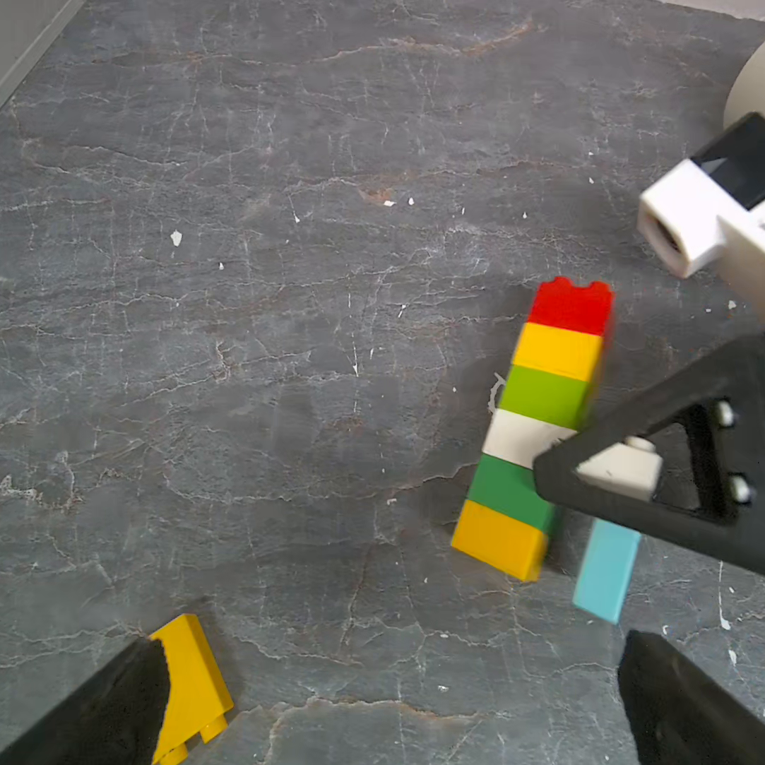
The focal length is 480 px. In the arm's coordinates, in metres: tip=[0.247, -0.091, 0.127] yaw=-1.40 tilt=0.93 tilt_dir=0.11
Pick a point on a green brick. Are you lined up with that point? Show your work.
Green brick: pixel (501, 487)
Spot straight below the gripper: (371, 662)
Offset right in the picture ≈ 0.052 m
Offset up in the picture ≈ 0.062 m
Picture right, in the arm's axes = (cos(yaw), sin(yaw)) = (cos(-1.40), sin(-1.40)) = (0.170, -0.985)
Picture up, in the arm's axes = (-sin(yaw), cos(yaw)) = (0.985, 0.170)
Move = offset right · picture right + offset up · picture up = 0.052 · (0.170, -0.985) + 0.062 · (0.985, 0.170) = (0.070, -0.041) m
Goal = tip + move = (0.247, -0.091) + (0.070, -0.041) = (0.317, -0.132) m
Length of the move = √(0.070² + (-0.041)²) = 0.081 m
Lined up (within 0.02 m)? 0.081 ≥ 0.02, so no
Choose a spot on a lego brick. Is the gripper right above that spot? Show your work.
Lego brick: pixel (491, 537)
Spot straight below the gripper: (371, 662)
Offset right in the picture ≈ 0.047 m
Offset up in the picture ≈ 0.044 m
Picture right, in the arm's axes = (cos(yaw), sin(yaw)) = (cos(-1.40), sin(-1.40)) = (0.170, -0.985)
Picture up, in the arm's axes = (-sin(yaw), cos(yaw)) = (0.985, 0.170)
Move = offset right · picture right + offset up · picture up = 0.047 · (0.170, -0.985) + 0.044 · (0.985, 0.170) = (0.051, -0.039) m
Goal = tip + move = (0.247, -0.091) + (0.051, -0.039) = (0.298, -0.130) m
Length of the move = √(0.051² + (-0.039)²) = 0.064 m
Lined up (within 0.02 m)? 0.064 ≥ 0.02, so no
